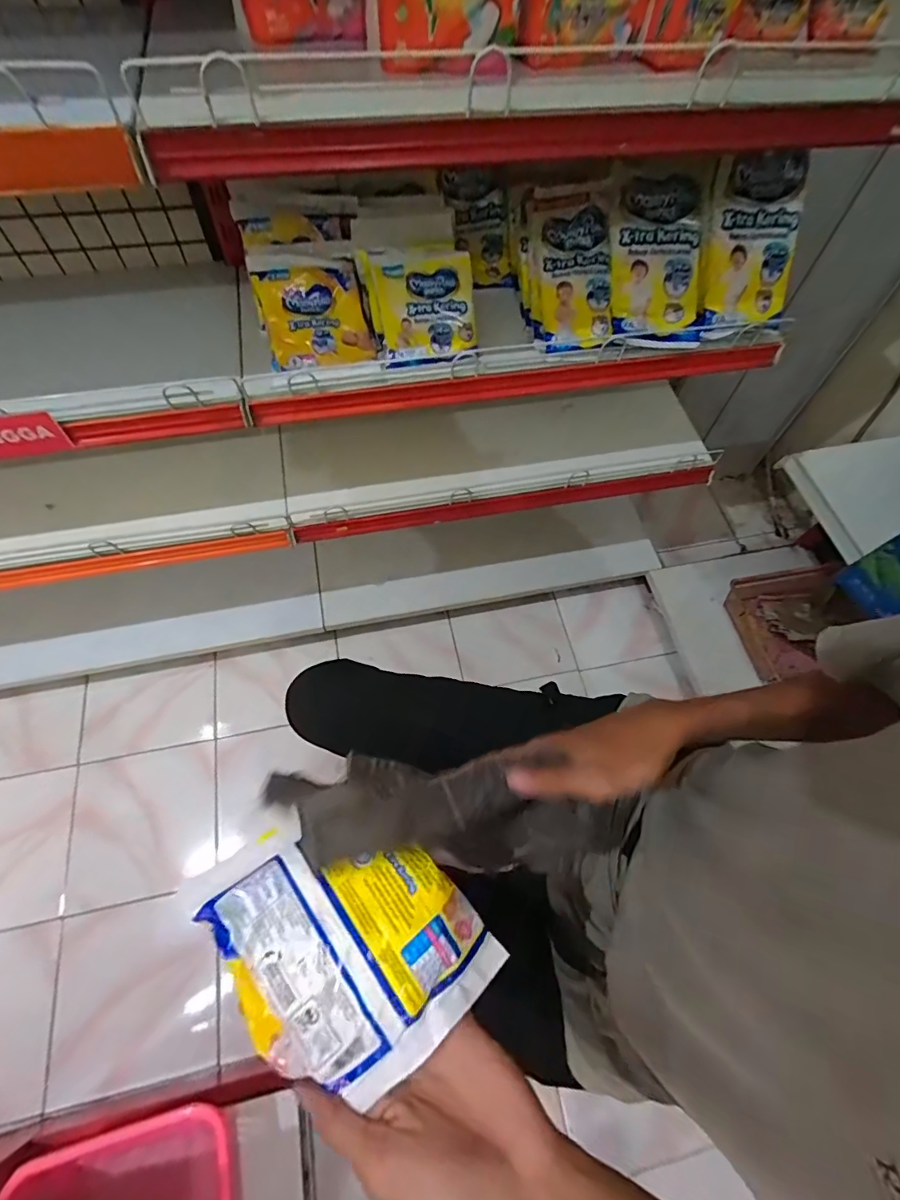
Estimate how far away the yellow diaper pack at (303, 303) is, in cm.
70.1
